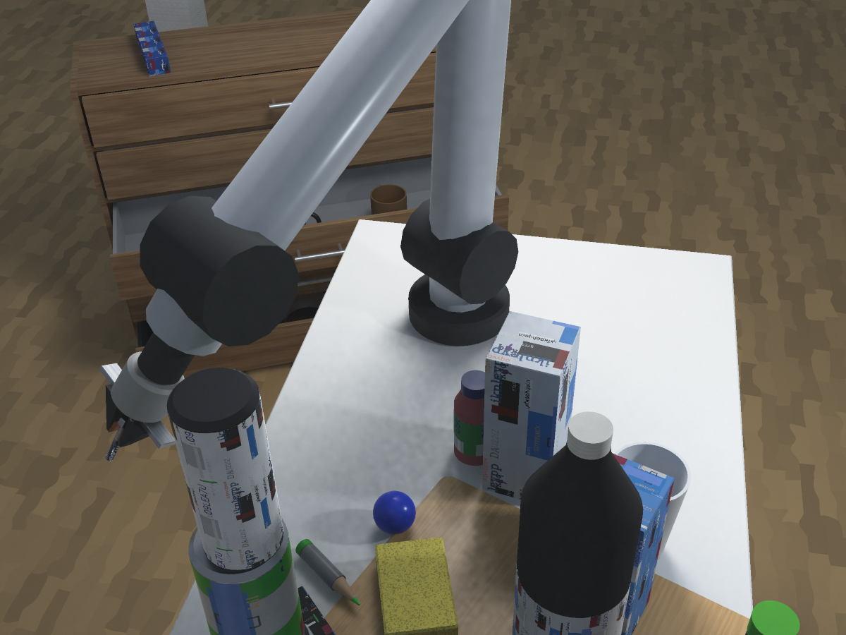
[request] depth check: the spot at (663, 360) vs the bolt at (117, 439), which is farther
[reply] The spot at (663, 360).
[request] Find which of the box at (526, 398) and the spot at (202, 484) lies farther from the camera.
[reply] The box at (526, 398).
[request] How do the spot at (659, 408) and the spot at (765, 487) compare, which is closer to the camera?
[reply] The spot at (659, 408).
[request] Camera-to-bottle at (469, 418) range?
[reply] Roughly 1.015 m.
[request] Range to the spot at (470, 615)?
[reply] Roughly 0.914 m.
[request] whats closer to the camera the spot at (572, 443) or the spot at (254, 236)
[reply] The spot at (572, 443).
